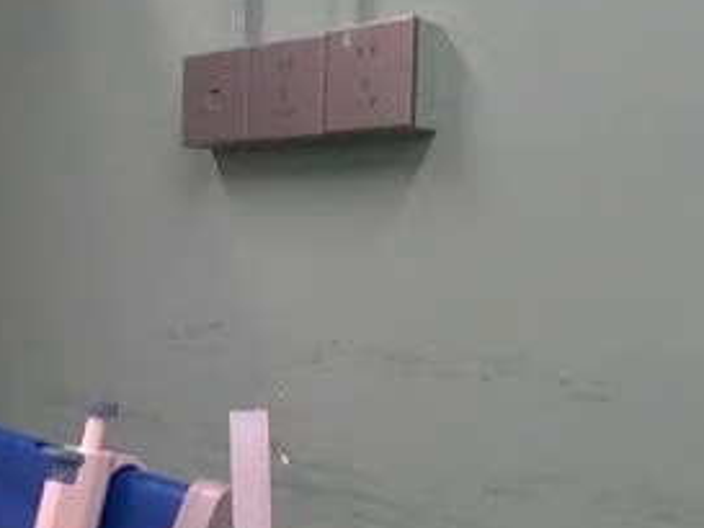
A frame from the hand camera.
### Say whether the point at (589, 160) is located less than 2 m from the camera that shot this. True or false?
True

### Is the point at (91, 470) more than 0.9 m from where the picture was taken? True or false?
False

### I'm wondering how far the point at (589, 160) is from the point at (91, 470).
Around 0.433 m

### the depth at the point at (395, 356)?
Around 0.847 m

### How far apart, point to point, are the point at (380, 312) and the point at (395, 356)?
Around 0.039 m

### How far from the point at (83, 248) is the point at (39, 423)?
Around 0.218 m

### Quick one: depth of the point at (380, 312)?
Around 0.856 m

